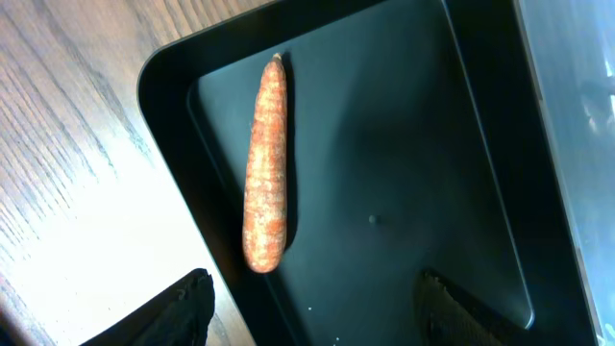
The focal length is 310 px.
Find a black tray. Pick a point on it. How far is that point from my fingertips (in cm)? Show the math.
Where the fingertips would meet: pixel (306, 284), depth ≈ 9.5 cm
Black tray: pixel (394, 163), depth ≈ 20.3 cm
Forward = object depth − fingertip depth = 20.3 − 9.5 = 10.8 cm
Right of the fingertips ≈ 5.6 cm
Down from the fingertips ≈ -4.0 cm
Distance = √(forward² + right² + down²) = √(10.8² + 5.6² + (-4.0)²) = 12.8 cm
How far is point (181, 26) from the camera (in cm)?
18.6
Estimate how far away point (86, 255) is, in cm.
20.9
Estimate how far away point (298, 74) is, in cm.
19.2
